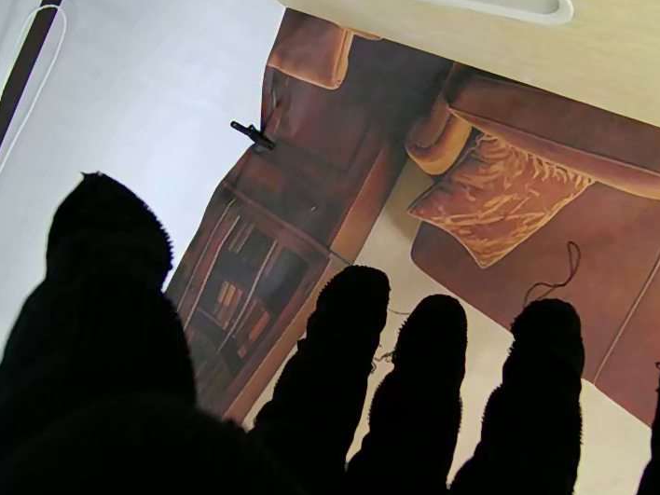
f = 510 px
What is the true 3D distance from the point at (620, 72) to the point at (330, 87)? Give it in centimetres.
55.7 centimeters
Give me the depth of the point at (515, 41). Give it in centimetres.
53.5 centimeters
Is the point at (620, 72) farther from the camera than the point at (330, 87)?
No
